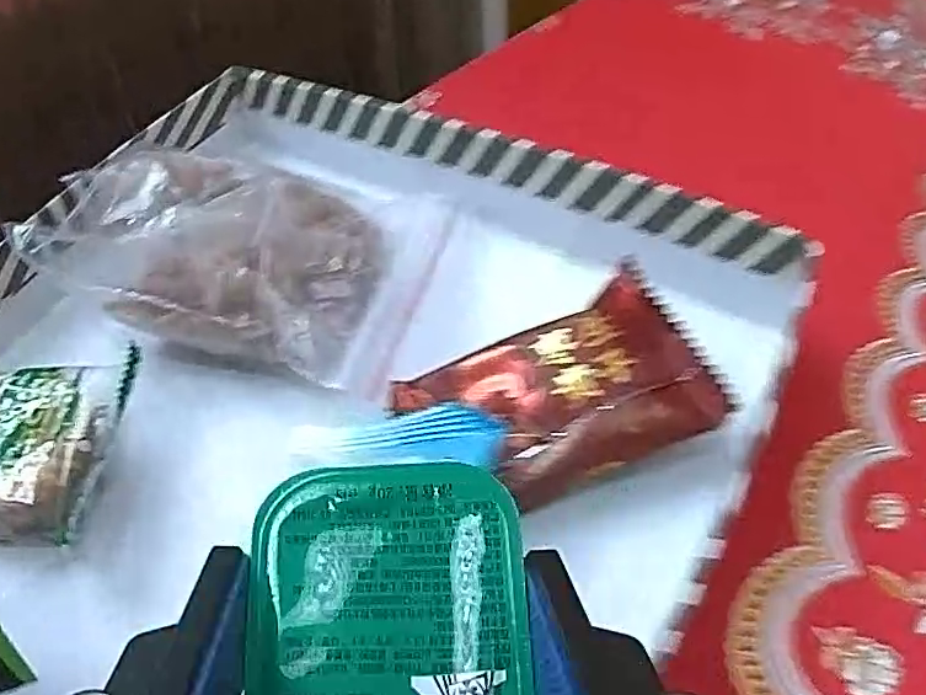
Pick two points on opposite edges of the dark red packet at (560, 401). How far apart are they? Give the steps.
Actual size ≈ 3.9 cm
Edges: (523, 332), (599, 473)
Apparent size = √((599 - 523)² + (473 - 332)²) = 160 px
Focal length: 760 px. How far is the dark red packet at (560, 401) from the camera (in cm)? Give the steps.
Distance from the camera = focal length × actual size / apparent size = 760 × 3.9 / 160 = 18.5 cm
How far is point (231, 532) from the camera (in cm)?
19.0
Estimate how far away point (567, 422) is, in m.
0.176
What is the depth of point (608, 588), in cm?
16.9
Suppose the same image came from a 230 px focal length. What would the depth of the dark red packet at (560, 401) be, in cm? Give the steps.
Distance from the camera = focal length × actual size / apparent size = 230 × 3.9 / 160 = 5.6 cm
